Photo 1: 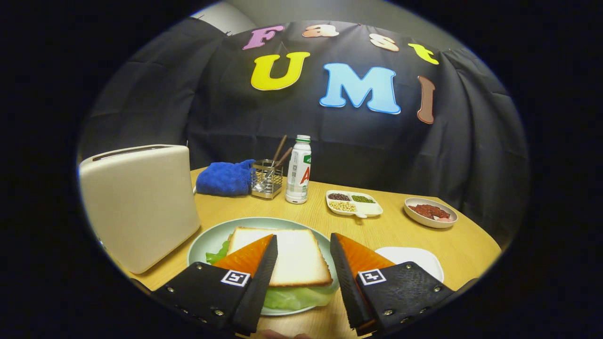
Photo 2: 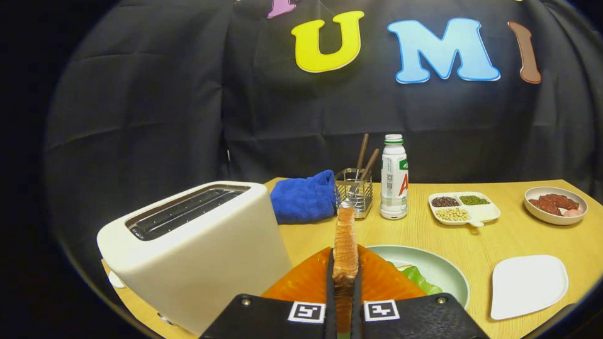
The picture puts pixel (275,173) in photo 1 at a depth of 49 centimetres.
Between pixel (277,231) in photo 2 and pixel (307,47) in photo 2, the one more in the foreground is pixel (277,231) in photo 2.
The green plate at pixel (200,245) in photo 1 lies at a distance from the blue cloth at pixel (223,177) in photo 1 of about 26 centimetres.
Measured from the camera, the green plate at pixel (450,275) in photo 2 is 19 centimetres away.
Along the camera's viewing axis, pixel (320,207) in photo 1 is 42 centimetres out.
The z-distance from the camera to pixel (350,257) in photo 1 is 9 centimetres.
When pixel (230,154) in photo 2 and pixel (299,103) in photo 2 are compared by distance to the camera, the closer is pixel (299,103) in photo 2.
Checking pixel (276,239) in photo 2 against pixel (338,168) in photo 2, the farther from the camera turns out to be pixel (338,168) in photo 2.
